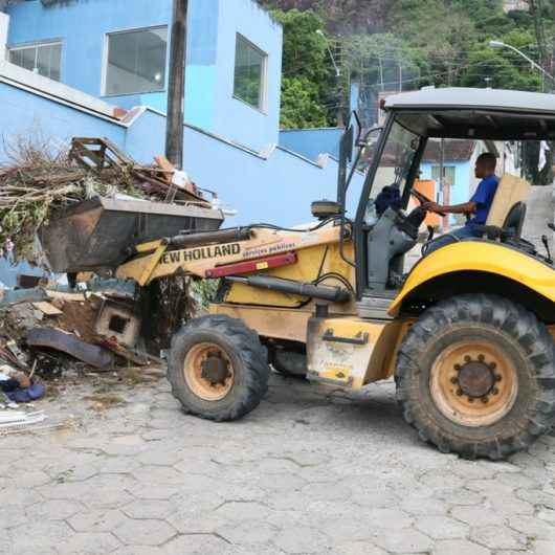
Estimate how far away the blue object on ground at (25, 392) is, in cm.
543.4
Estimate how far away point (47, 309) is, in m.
6.21
